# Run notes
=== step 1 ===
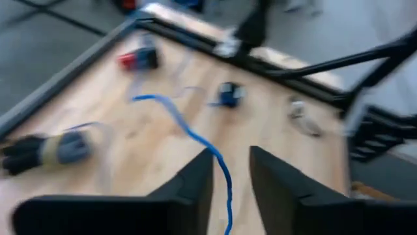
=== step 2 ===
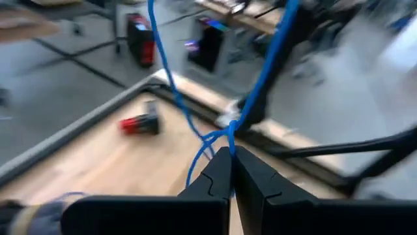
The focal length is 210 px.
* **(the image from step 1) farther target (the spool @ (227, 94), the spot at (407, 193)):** spot at (407, 193)
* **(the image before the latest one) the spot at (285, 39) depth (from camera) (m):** 2.32
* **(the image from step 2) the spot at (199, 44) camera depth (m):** 2.42
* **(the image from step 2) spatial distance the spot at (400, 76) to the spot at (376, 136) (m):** 2.83
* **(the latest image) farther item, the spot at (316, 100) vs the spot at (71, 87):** spot at (316, 100)
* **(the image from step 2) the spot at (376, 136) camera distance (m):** 2.34
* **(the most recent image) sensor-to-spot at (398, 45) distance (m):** 4.15
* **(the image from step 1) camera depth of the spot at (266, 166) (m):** 0.08
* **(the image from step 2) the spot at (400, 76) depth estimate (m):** 4.15
